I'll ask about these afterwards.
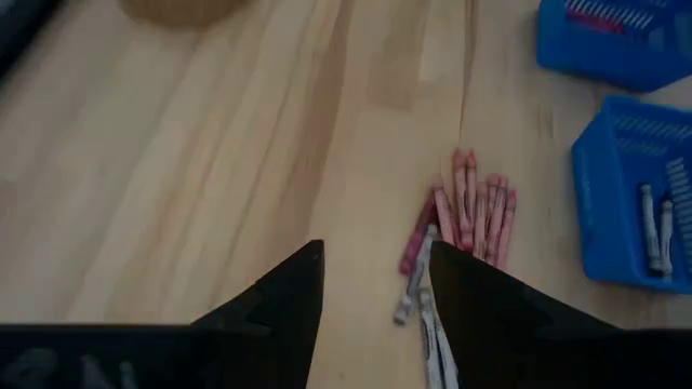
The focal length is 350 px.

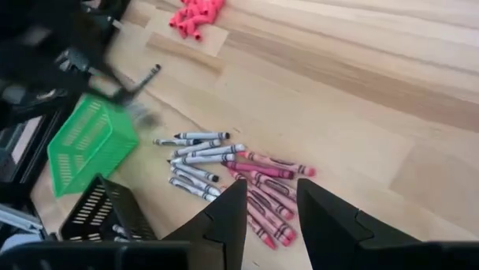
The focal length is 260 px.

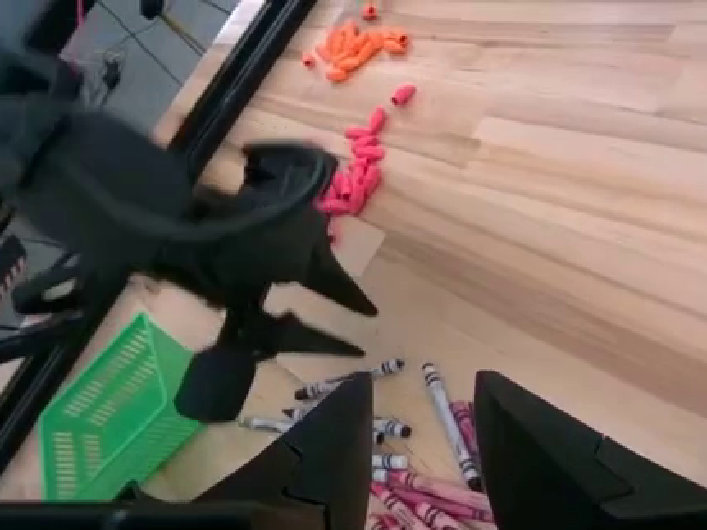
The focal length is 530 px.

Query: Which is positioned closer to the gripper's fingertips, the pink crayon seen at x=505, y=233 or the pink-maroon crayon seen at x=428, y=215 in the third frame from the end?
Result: The pink-maroon crayon
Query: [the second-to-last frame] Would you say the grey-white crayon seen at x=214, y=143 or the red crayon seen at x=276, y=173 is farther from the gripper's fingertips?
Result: The grey-white crayon
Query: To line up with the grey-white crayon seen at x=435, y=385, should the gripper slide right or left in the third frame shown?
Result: Right
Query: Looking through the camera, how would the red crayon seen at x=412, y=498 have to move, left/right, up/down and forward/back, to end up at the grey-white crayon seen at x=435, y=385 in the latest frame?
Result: Right 0.017 metres, up 0.063 metres, forward 0.028 metres
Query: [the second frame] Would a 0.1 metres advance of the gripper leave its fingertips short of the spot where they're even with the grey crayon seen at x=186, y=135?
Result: Yes
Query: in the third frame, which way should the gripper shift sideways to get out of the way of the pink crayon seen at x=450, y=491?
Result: Left
